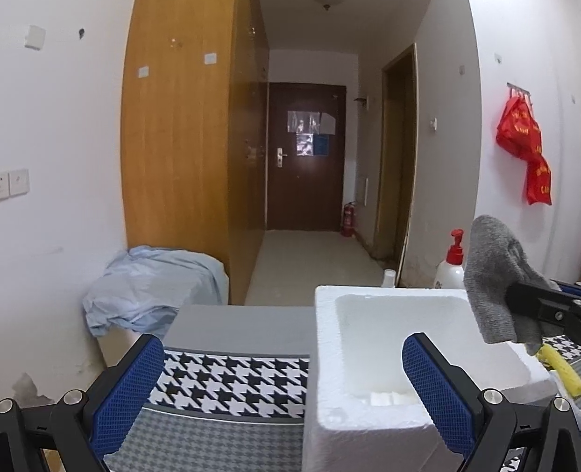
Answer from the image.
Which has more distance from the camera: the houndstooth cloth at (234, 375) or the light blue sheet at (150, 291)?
the light blue sheet
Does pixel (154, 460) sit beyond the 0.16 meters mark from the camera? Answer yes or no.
yes
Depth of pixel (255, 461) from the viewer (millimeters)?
Approximately 230 millimeters.
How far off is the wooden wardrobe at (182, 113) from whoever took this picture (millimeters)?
That's 1245 millimeters.
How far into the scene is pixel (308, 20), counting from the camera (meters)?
Pixel (308, 20) sits about 2.47 meters away.
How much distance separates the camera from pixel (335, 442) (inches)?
Around 5 inches.
